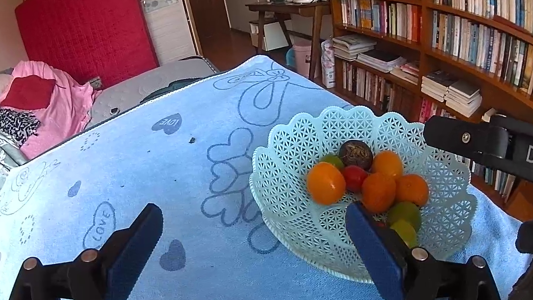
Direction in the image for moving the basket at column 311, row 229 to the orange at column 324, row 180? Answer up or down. up
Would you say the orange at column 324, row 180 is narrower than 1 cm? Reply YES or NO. NO
